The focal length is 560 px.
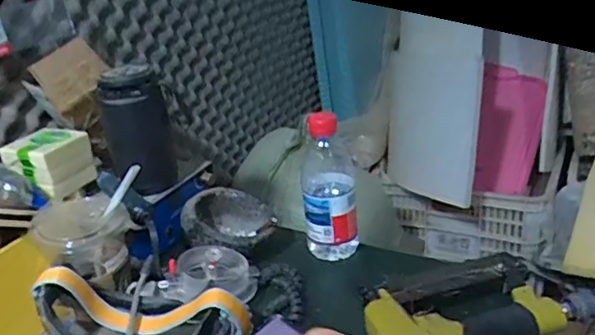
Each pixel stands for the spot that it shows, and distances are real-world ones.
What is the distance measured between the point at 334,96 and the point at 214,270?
3.427 feet

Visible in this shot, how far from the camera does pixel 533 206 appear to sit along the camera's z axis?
119.5cm

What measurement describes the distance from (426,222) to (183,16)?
0.764 meters

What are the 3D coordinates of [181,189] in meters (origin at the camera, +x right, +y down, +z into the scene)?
(-0.155, 0.029, 0.741)

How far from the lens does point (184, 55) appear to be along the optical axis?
41.29 inches

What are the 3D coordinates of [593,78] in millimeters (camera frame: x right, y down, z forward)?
(518, -156, 973)

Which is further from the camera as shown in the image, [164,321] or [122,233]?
[122,233]

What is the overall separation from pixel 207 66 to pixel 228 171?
8.81 inches

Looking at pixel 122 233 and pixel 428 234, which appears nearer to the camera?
pixel 122 233

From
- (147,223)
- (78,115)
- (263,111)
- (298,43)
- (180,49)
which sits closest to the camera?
(147,223)

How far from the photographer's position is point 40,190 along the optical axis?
2.135 feet

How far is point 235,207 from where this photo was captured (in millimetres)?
739

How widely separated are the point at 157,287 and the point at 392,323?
25.2 centimetres

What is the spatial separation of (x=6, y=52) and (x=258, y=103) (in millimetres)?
686

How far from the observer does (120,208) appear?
60.8 cm

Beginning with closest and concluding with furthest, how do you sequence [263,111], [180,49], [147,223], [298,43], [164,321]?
1. [164,321]
2. [147,223]
3. [180,49]
4. [263,111]
5. [298,43]

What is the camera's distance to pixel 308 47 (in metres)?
1.567

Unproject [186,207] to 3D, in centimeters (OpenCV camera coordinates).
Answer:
(-14.0, 5.0, 69.9)

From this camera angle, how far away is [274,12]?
139.4 centimetres

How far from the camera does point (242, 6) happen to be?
49.34 inches

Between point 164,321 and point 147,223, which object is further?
point 147,223

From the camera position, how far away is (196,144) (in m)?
1.089

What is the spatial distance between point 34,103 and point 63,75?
83mm
